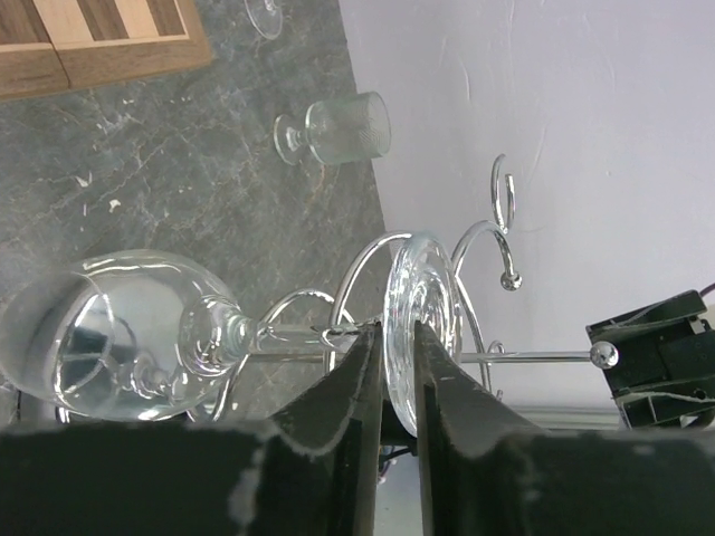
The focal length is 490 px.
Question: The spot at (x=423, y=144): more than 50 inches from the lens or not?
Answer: No

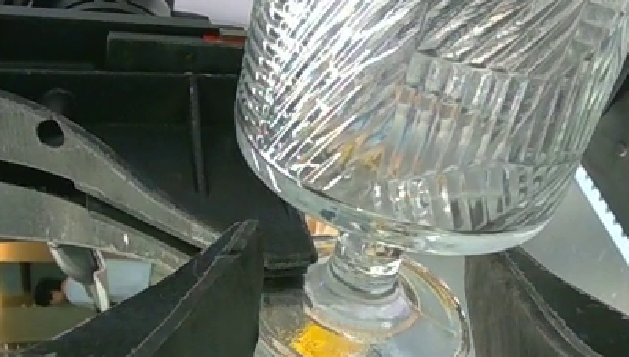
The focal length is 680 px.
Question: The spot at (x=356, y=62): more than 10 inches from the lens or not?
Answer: No

